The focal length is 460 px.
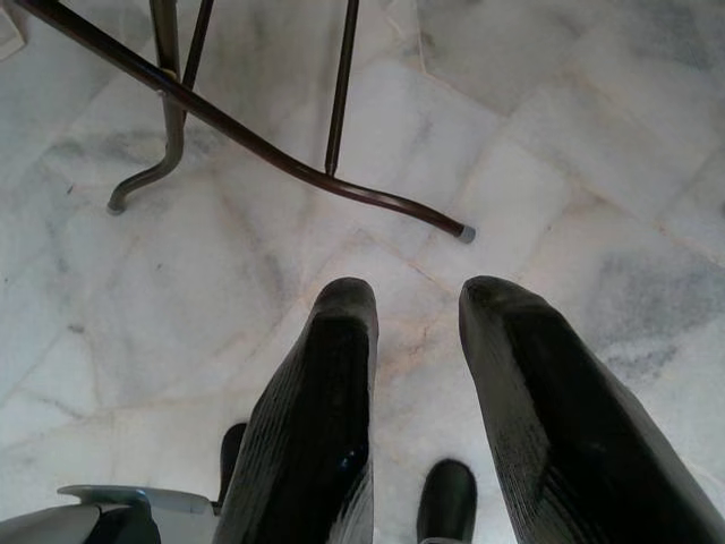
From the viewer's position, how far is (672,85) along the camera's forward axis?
0.773 meters

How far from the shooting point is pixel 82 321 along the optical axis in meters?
0.805

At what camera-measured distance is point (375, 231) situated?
2.458ft

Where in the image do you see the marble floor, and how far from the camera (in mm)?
(566, 149), 745 mm

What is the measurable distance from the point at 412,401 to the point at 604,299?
1.044 feet

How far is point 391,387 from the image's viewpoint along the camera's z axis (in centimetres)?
68.1

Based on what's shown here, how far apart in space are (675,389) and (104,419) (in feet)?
2.826

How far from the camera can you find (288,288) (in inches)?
29.47

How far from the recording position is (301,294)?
0.742 metres

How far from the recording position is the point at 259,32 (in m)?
0.911

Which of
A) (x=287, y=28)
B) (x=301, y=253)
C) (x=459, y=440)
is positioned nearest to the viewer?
(x=459, y=440)

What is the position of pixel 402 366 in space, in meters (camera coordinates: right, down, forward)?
(0.058, 0.146, 0.686)

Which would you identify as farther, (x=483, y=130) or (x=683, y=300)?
(x=483, y=130)

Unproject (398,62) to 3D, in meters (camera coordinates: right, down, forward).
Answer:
(0.062, -0.375, 0.833)

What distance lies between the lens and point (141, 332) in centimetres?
77.6

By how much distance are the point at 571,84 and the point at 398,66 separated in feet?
0.990

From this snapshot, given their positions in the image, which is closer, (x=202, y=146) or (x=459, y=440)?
(x=459, y=440)

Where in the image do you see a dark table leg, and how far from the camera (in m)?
(284, 159), 0.595 m

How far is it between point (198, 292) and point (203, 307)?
28 mm
